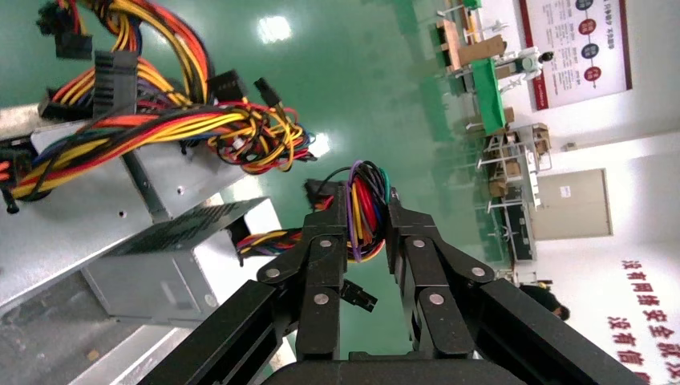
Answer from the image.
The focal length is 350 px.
Does the gap between the lens and the surface at (65, 48) exceed 52 cm?
[1] Yes [2] No
2
For the surface at (56, 119) and the surface at (544, 328), which is farther from the camera?
[1] the surface at (56, 119) [2] the surface at (544, 328)
1
Let me know the depth of the surface at (270, 287).
[1] 9.3 cm [2] 15.6 cm
1
The surface at (22, 281) is less than 30 cm from camera, true?
[1] No [2] Yes
2
How far is the surface at (517, 322) from me, looking through this camera?
[1] 2.0 cm [2] 8.2 cm [3] 4.0 cm [4] 16.7 cm
2
How far off is the surface at (527, 310) from whoever took this picture?
[1] 8.4 cm [2] 12.5 cm
1
